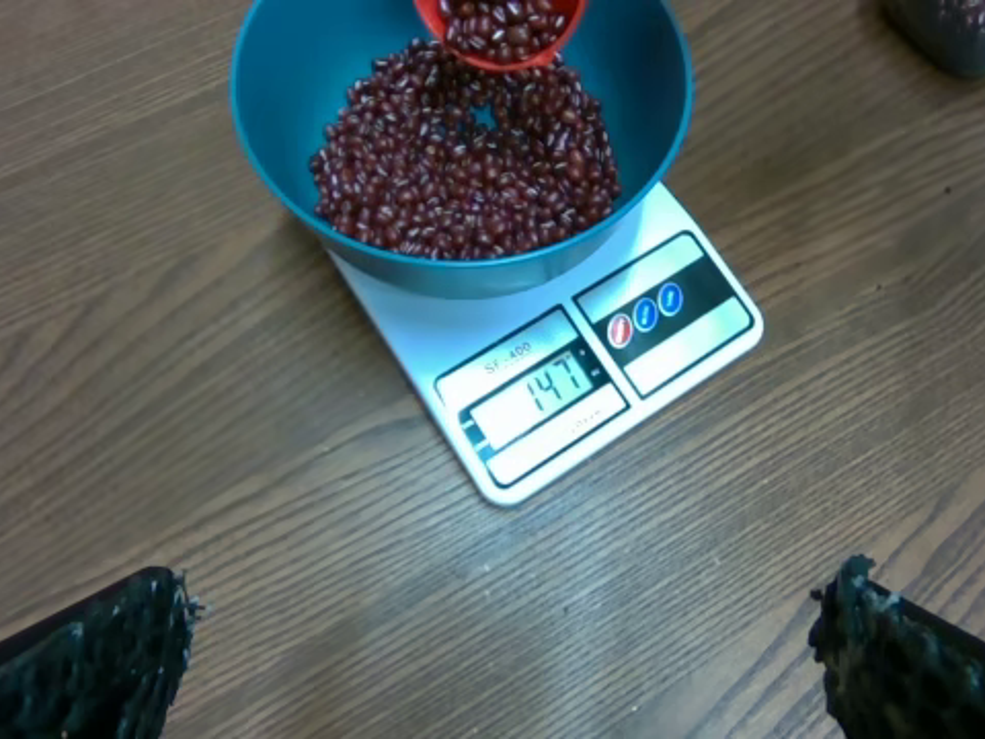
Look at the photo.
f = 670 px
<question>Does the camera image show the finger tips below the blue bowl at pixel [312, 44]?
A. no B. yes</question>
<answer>B</answer>
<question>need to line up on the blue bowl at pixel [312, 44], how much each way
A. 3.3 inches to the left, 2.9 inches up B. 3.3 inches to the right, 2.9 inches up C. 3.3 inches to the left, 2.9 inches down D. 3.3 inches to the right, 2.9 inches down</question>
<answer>A</answer>
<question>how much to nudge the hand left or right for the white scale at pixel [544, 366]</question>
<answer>0.5 inches to the right</answer>
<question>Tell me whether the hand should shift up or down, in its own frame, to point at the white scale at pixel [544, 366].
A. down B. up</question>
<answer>A</answer>
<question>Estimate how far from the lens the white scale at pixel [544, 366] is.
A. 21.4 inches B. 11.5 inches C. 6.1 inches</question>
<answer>B</answer>
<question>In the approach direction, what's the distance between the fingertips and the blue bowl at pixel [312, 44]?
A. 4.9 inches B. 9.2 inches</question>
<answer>B</answer>
